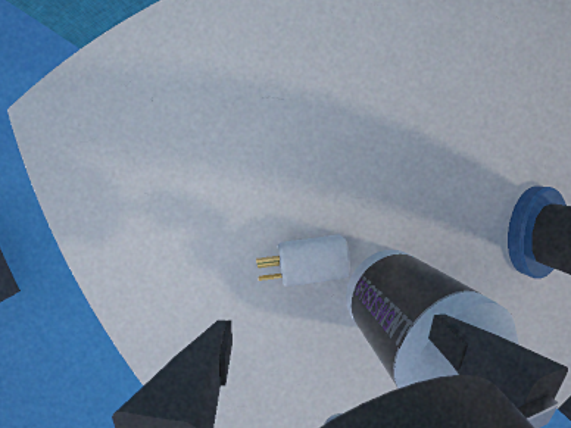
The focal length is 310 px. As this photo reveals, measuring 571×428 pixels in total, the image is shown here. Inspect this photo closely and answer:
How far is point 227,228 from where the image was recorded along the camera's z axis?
0.22m

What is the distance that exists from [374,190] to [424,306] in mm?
108

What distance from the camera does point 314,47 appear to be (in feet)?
0.69

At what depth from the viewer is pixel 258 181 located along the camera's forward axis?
0.22 metres

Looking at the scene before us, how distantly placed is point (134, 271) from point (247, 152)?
0.13m

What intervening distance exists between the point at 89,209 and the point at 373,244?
223 millimetres

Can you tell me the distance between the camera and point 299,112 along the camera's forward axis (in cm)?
21.6

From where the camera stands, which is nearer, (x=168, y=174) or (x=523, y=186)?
(x=168, y=174)

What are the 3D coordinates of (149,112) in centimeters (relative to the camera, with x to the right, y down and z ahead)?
(-9.9, -7.6, 20.5)

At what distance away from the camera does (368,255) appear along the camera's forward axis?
23.2 centimetres

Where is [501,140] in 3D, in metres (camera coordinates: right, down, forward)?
(0.199, -0.068, 0.234)

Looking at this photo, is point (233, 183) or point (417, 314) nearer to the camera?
point (417, 314)

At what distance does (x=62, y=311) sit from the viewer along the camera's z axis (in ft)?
3.62

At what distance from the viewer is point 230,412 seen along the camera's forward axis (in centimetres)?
23.9

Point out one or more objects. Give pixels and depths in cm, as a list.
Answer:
- plug [309,261]: 20.0 cm
- bottle [408,308]: 14.9 cm

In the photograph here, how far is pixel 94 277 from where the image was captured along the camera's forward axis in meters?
0.21

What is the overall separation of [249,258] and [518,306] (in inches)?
11.26
